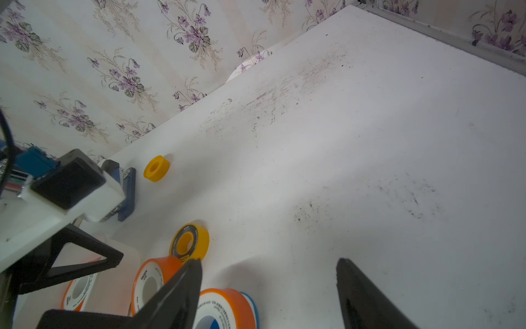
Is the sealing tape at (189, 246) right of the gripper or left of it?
left
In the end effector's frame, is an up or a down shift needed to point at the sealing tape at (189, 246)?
down
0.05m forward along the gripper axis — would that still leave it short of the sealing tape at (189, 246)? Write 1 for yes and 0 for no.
1
